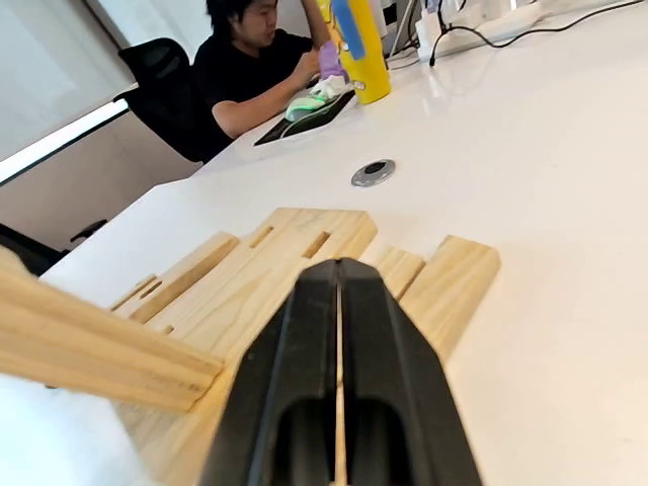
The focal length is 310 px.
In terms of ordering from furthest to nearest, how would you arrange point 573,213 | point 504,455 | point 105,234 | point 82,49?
point 82,49 > point 105,234 > point 573,213 > point 504,455

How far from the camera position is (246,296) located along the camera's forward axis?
0.846ft

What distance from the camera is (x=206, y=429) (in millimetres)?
179

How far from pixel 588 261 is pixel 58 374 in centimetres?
28.4

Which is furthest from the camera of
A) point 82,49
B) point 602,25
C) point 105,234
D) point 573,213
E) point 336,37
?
point 82,49

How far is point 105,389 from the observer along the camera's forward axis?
0.510 feet

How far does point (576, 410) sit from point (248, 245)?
0.283 m

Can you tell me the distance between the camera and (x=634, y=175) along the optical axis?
0.695ft

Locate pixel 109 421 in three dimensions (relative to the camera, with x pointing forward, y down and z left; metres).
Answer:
(0.256, 0.136, 0.183)

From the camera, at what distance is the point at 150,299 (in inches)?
13.30

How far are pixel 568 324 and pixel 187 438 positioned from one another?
22.1 centimetres

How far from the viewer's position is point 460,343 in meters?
0.177

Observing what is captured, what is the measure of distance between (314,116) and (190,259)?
20.25 inches

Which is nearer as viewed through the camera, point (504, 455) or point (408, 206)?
point (504, 455)

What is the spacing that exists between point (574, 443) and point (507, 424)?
0.082 ft

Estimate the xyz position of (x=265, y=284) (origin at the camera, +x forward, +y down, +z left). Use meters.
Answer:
(0.259, 0.021, 0.053)

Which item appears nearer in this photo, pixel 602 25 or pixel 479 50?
pixel 602 25

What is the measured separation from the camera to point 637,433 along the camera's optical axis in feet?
0.393

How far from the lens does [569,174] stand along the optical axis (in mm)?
240

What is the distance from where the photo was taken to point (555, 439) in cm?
13.1

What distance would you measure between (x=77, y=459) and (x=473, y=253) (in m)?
0.334

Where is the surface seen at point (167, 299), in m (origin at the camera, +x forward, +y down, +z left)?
(0.345, 0.045, 0.180)

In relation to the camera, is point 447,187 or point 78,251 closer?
point 447,187
